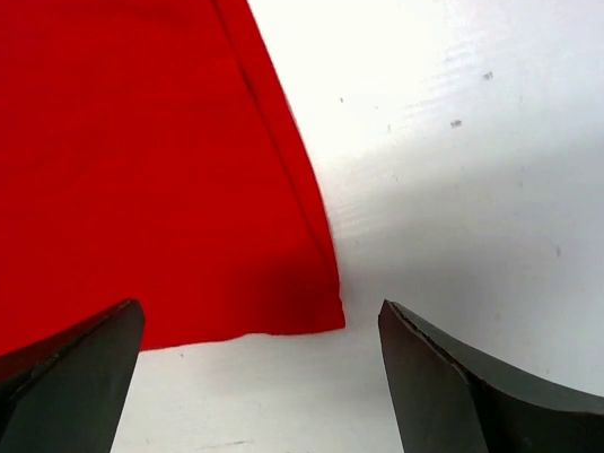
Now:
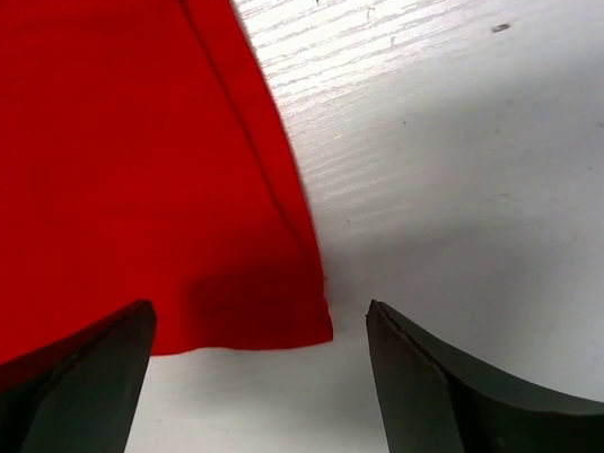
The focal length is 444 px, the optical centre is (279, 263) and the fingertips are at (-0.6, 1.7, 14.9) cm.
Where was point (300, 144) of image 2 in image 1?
[329, 192]
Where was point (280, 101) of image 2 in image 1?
[315, 163]
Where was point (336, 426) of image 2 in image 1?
[349, 399]
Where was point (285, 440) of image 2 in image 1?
[305, 412]
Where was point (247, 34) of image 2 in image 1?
[295, 119]
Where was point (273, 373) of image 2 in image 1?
[297, 355]
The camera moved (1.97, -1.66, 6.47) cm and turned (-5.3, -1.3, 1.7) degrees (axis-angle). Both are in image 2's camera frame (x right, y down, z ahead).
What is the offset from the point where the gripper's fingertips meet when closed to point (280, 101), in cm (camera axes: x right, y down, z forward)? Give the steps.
In image 1: (315, 163)
Lens distortion: small
Corrected for the turn = (315, 163) rotated by (5.3, 1.3, -1.7) degrees = (323, 117)
Shift in x = 323 - 280 = 43 px
Pixels from centre = 323 - 279 = 44 px
Depth = (focal length * move right - pixels from centre * move ahead) / shift = (444 * 1.97 - 44 * 6.47) / 43 = (874.68 - 284.68) / 43 = 590 / 43 = 13.7 cm
Right of the camera = (x - centre x) * depth / focal length = (280 - 279) * 13.7 / 444 = 0.0 cm
Down from the camera = (y - centre y) * depth / focal length = (101 - 263) * 13.7 / 444 = -5.0 cm
Offset = (right, down, depth) - fingertips = (0.0, -5.0, 13.7) - (-0.6, 1.7, 14.9) = (0.6, -6.7, -1.2) cm
Between the fingers? no
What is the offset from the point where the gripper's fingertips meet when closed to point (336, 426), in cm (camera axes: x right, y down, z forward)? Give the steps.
In image 1: (349, 399)
Lens distortion: small
Corrected for the turn = (349, 399) rotated by (5.3, 1.3, -1.7) degrees = (361, 353)
Shift in y = 353 - 426 = -73 px
Pixels from centre = 353 - 263 = 90 px
Depth = (focal length * move down - pixels from centre * move ahead) / shift = (444 * (-1.66) - 90 * 6.47) / (-73) = (-737.04 - 582.3) / (-73) = -1319.34 / (-73) = 18.1 cm
Right of the camera = (x - centre x) * depth / focal length = (336 - 279) * 18.1 / 444 = 2.3 cm
Down from the camera = (y - centre y) * depth / focal length = (426 - 263) * 18.1 / 444 = 6.6 cm
Offset = (right, down, depth) - fingertips = (2.3, 6.6, 18.1) - (-0.6, 1.7, 14.9) = (2.9, 4.9, 3.2) cm
Between the fingers? no
